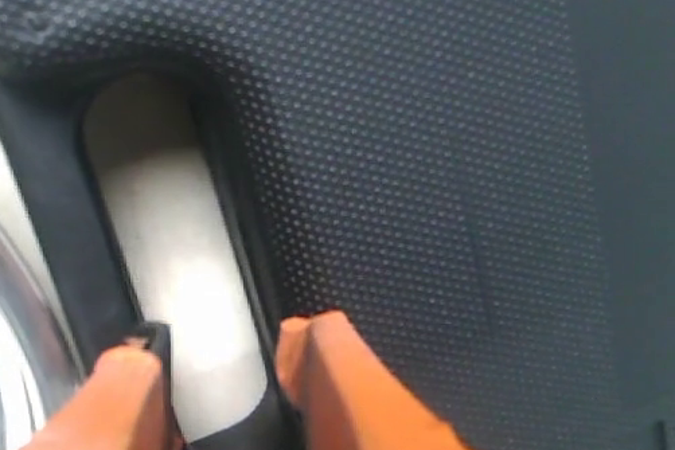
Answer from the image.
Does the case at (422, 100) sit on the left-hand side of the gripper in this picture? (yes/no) no
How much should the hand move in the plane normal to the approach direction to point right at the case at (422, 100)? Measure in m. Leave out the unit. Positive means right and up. [0.035, 0.044]
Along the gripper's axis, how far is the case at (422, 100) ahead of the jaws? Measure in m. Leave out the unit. 0.023
